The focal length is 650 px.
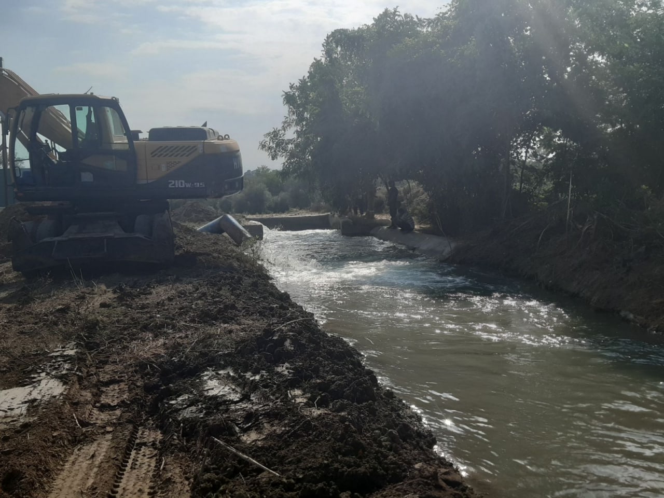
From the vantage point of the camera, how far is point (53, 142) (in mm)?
13664

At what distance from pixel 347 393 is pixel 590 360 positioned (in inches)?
179

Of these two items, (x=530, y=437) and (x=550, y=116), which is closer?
(x=530, y=437)

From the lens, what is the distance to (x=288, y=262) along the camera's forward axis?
21422mm

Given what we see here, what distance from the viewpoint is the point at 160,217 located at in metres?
14.2

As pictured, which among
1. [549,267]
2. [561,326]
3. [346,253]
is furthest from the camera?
[346,253]

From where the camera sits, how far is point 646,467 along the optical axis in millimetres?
5625

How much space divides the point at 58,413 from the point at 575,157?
53.0ft

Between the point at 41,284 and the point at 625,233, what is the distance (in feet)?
39.2

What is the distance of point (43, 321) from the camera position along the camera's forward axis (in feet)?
29.1

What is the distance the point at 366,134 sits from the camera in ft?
88.3

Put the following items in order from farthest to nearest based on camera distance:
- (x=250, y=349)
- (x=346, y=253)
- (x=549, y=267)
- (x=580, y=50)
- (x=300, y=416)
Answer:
(x=346, y=253), (x=580, y=50), (x=549, y=267), (x=250, y=349), (x=300, y=416)

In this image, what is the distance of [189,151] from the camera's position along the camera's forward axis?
14383 mm

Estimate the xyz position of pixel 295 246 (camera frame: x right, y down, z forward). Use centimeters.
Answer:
(-152, -10, 2758)

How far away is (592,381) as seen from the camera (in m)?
8.10

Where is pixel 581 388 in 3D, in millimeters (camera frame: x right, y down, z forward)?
(2973, 1664, 7781)

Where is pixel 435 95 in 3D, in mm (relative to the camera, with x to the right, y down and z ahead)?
(3423, -5087, 21625)

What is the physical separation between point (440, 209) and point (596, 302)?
38.7ft

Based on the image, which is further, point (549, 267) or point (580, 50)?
point (580, 50)

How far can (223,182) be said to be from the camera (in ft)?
48.3

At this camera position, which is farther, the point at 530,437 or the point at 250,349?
the point at 250,349

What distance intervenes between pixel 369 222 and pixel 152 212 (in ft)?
64.0

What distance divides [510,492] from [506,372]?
3.46m
